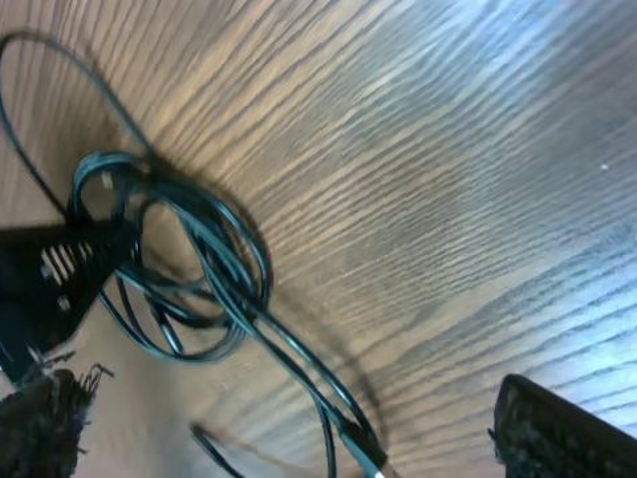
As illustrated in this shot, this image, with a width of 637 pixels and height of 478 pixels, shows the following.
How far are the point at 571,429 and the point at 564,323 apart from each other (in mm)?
121

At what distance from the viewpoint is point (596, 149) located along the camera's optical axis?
0.496 feet

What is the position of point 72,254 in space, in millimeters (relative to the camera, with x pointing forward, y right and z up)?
(237, -140, -9)

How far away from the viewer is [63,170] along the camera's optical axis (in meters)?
0.300

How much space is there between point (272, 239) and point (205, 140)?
6.5 centimetres

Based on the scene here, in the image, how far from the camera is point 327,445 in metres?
0.274

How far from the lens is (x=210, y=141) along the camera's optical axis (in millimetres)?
228

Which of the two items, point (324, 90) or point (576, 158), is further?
point (324, 90)

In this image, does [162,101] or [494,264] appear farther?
[162,101]

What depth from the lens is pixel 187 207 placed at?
0.246m

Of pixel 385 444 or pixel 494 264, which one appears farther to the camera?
pixel 385 444

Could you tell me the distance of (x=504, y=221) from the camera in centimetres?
17.4

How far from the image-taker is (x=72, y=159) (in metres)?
0.290

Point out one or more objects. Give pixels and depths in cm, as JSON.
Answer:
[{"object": "silver-tipped plug", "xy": [365, 456], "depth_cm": 24.7}, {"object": "coil", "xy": [183, 271], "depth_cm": 27.9}]

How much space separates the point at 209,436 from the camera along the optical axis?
0.343 metres

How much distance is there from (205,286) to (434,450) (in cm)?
16.4

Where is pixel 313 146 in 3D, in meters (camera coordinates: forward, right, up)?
(0.201, -0.002, 0.043)

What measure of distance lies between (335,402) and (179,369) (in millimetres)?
135
